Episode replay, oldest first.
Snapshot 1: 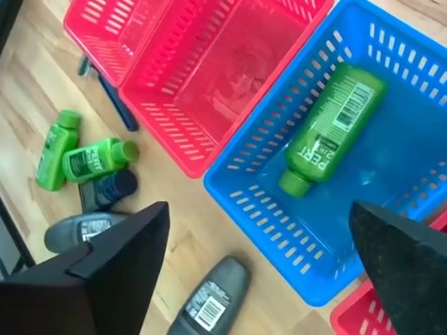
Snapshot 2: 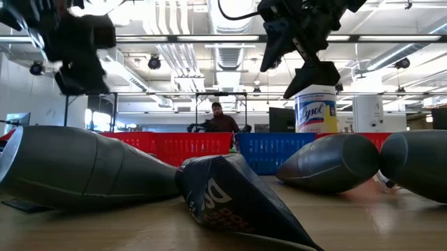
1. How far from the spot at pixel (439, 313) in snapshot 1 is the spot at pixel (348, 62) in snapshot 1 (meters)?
About 0.173 metres.
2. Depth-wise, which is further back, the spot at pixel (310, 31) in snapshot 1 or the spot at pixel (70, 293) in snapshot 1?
The spot at pixel (310, 31) in snapshot 1.
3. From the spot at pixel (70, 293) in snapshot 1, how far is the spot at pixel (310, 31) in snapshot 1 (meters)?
About 0.180 metres.
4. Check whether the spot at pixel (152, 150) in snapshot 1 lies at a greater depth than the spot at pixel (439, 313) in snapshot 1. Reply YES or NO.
YES.
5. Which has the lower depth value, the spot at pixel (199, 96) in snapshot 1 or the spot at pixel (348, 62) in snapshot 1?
The spot at pixel (348, 62) in snapshot 1.
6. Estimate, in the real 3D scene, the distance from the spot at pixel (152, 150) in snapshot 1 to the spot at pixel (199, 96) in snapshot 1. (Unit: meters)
About 0.079 metres.
